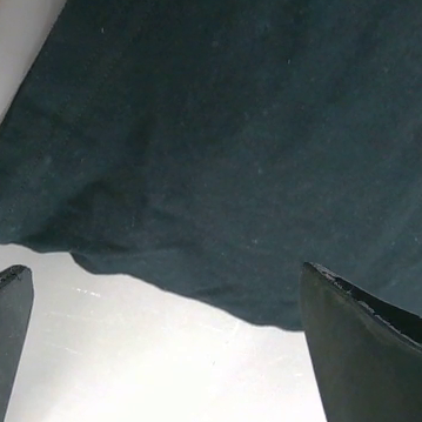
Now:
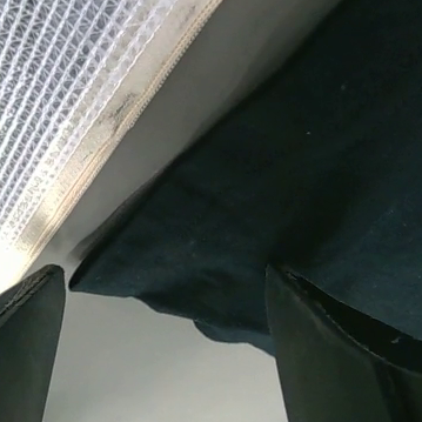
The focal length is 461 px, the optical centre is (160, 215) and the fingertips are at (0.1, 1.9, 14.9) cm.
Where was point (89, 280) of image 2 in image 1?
out of view
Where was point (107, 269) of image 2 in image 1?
out of view
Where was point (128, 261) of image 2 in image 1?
out of view
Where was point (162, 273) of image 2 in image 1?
[31, 201]
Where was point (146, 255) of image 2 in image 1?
[12, 182]
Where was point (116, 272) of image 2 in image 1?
out of view
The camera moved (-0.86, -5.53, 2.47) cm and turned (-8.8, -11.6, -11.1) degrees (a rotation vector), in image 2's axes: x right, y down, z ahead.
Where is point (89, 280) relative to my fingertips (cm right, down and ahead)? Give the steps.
In image 1: out of view, so can't triangulate
Depth by eye: about 15.5 cm
Right of the camera = (x - centre x) * depth / focal length = (89 - 160) * 15.5 / 461 = -2.4 cm
Down from the camera = (y - centre y) * depth / focal length = (280 - 215) * 15.5 / 461 = 2.2 cm
From the fingertips = (right, down, depth) - fingertips = (-2.4, 2.2, 15.5) - (0.1, 1.9, 14.9) = (-2.5, 0.3, 0.6) cm
If I closed now, would that point be between the fingertips? maybe
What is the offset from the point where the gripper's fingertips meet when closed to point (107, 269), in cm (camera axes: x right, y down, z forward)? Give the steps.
In image 1: out of view, so can't triangulate
Depth by eye: about 14.9 cm
Right of the camera = (x - centre x) * depth / focal length = (107 - 160) * 14.9 / 461 = -1.7 cm
Down from the camera = (y - centre y) * depth / focal length = (269 - 215) * 14.9 / 461 = 1.7 cm
From the fingertips = (right, down, depth) - fingertips = (-1.7, 1.7, 14.9) - (0.1, 1.9, 14.9) = (-1.8, -0.2, 0.0) cm
If I closed now, would that point be between the fingertips? yes
